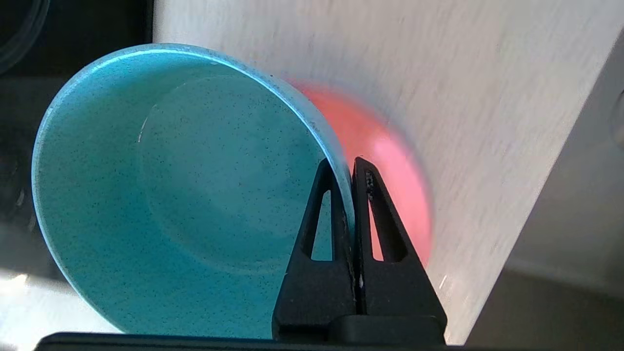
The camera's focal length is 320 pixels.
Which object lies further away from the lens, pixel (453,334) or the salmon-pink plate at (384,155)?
Pixel (453,334).
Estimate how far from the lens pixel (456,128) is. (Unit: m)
0.228m.
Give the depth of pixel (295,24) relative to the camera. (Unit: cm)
21.0cm.
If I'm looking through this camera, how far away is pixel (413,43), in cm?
21.2cm.
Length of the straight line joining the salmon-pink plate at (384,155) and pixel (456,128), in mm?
55mm.
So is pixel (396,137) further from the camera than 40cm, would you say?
No.
